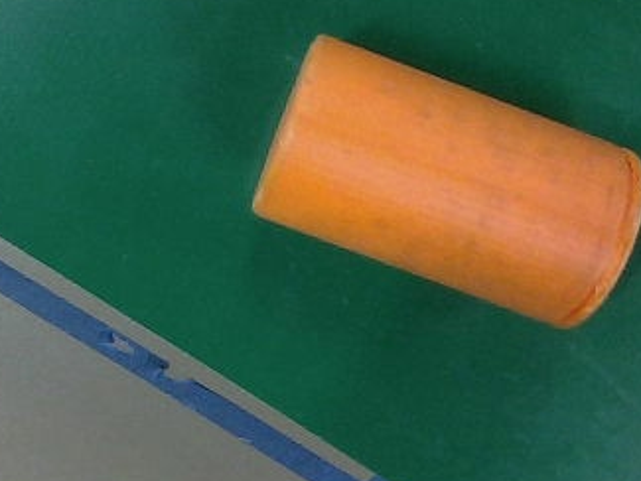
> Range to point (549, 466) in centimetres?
Relative to the camera, point (549, 466) sits at a depth of 25.4 cm.
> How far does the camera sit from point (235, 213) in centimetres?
The z-distance from the camera to point (235, 213) is 23.5 cm.
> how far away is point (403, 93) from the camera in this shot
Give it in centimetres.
Point (403, 93) has a depth from the camera of 20.6 cm.
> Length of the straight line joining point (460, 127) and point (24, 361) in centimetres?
The Euclidean distance from point (460, 127) to point (24, 361) measures 18.5 cm.
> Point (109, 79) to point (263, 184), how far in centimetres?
Between point (109, 79) and point (263, 184), the distance is 5.1 cm.
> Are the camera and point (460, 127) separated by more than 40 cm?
No.
